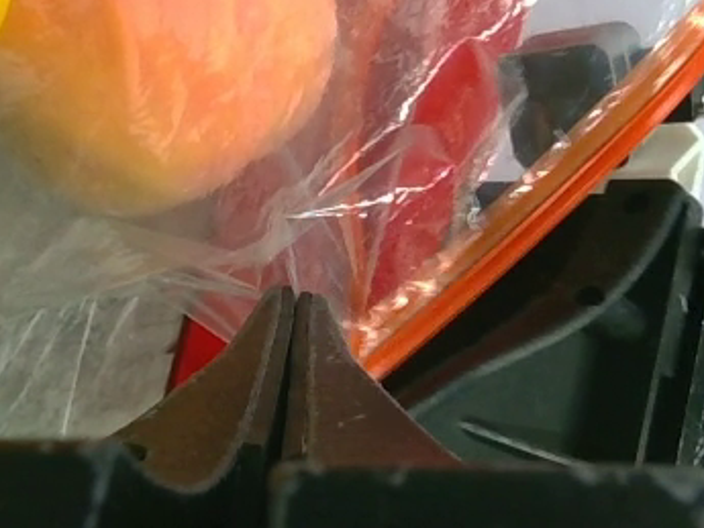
Q1. camera to the point at [627, 390] distance pls
Reply in plain English.
A1. The distance between the lens and the point at [627, 390] is 195 millimetres.

Q2. Ranking the point at [347, 406] and the point at [635, 221] by distance from the camera, which comes out farther? Reply in plain English.
A2. In terms of distance to the camera, between the point at [347, 406] and the point at [635, 221] the larger belongs to the point at [635, 221].

Q3. Guess how far the point at [256, 431] is from the lens. Reply in plain English.
A3. The picture puts the point at [256, 431] at a depth of 83 millimetres.

Q4. Tell me the distance between the camera and the point at [566, 302]. Reply in plain English.
A4. The point at [566, 302] sits 187 millimetres from the camera.

